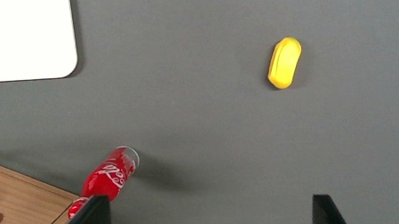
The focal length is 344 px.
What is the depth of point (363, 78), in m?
0.593
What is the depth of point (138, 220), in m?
0.645
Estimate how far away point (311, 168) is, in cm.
62.4
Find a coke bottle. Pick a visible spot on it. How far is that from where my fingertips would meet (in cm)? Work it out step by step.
Where the fingertips would meet: pixel (207, 201), depth ≈ 15.5 cm
Coke bottle: pixel (112, 172), depth ≈ 52.4 cm
Ahead = object depth − fingertip depth = 52.4 − 15.5 = 36.9 cm
Right of the fingertips ≈ -16.9 cm
Down from the fingertips ≈ 8.2 cm
Total distance = √(ahead² + right² + down²) = √(36.9² + (-16.9)² + 8.2²) = 41.4 cm
